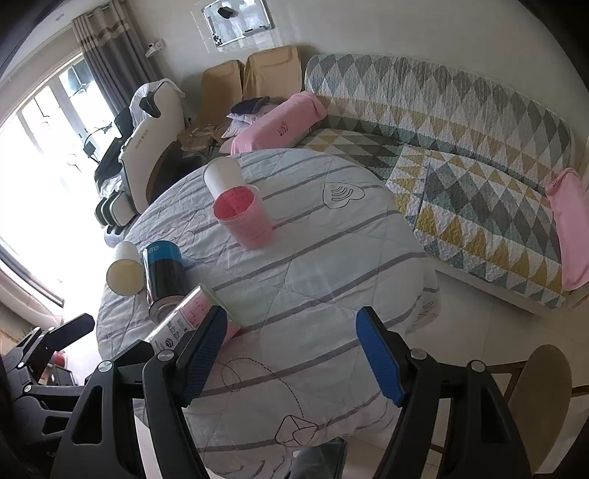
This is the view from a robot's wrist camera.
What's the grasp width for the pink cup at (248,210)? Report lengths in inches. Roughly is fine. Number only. 2
